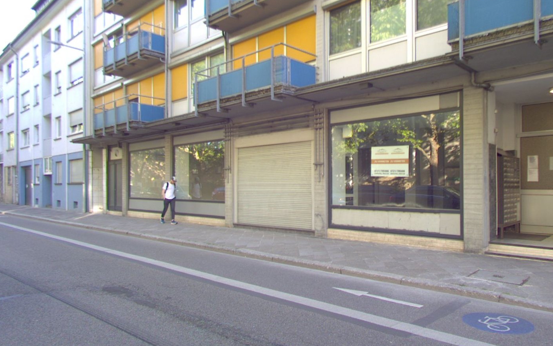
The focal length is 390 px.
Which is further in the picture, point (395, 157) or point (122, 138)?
point (122, 138)

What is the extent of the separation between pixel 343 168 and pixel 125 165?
39.9ft

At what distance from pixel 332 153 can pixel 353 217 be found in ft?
5.76

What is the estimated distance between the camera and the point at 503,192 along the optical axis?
26.1 feet

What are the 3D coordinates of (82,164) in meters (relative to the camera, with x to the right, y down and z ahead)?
(-10.30, -0.41, 21.95)

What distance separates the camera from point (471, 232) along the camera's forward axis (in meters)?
7.57

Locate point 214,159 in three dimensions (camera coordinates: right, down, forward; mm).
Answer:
(-3422, -748, 22406)

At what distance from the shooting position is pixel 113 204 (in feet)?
65.9

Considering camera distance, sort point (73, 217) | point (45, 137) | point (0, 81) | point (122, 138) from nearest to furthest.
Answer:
point (122, 138), point (73, 217), point (45, 137), point (0, 81)

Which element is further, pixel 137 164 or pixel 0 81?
pixel 0 81

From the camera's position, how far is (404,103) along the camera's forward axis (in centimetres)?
882

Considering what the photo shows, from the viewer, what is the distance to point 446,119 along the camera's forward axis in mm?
9246

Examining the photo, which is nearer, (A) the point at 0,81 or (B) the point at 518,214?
(B) the point at 518,214

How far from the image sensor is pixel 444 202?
15.7 m

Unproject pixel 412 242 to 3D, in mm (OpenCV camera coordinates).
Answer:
(3046, 1512, 8564)

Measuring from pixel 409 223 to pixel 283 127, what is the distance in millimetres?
4580

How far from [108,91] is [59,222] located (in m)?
6.50

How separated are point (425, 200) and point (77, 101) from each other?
19.9 m

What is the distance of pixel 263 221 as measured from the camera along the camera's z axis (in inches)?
482

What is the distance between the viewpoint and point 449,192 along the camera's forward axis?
16054mm

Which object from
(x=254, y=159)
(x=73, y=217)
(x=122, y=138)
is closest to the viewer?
(x=254, y=159)

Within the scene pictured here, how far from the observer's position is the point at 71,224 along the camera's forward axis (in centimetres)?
1742

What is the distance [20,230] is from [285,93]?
12.1m
